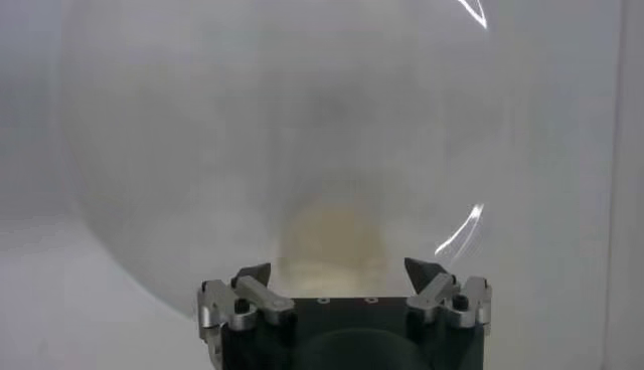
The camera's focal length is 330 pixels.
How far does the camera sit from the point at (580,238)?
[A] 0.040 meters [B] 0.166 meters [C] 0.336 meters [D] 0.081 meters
[C] 0.336 meters

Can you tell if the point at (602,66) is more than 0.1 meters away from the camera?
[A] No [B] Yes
[B] Yes

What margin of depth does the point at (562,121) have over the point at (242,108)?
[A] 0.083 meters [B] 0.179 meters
[A] 0.083 meters

